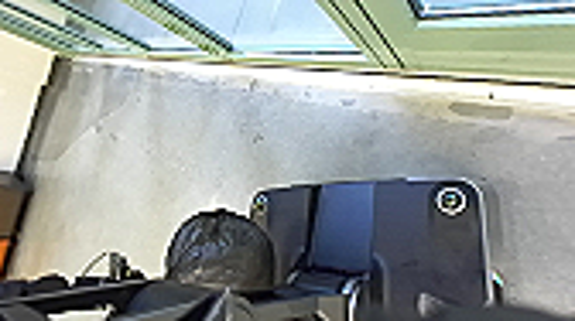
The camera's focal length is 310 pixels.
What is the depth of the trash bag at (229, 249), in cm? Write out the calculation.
Real size ≈ 21.1 cm
Opposite edges: (169, 249), (272, 249)
Size in pixels = 272 - 169 = 103 px
Distance = focal length * real size / size in pixels = 310 * 21.1 / 103 = 63.5 cm
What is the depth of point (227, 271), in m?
0.606
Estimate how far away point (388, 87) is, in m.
1.046
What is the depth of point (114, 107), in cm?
236.9
